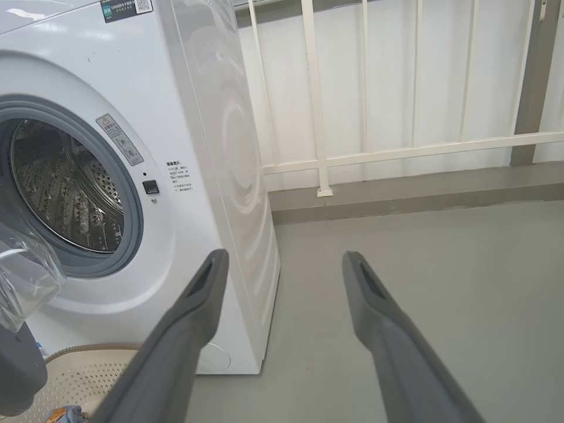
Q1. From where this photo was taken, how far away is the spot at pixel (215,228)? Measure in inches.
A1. It's 17.2 inches away.

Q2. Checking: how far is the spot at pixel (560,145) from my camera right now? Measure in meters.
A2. It's 1.120 meters away.

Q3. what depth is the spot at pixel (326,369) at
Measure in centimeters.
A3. Its depth is about 59.6 centimeters.

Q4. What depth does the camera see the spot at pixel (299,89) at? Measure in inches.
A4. 43.2 inches or so.

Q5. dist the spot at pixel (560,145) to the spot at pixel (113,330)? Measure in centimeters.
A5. Somewhere around 160.0 centimeters.

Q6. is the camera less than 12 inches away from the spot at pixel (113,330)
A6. no

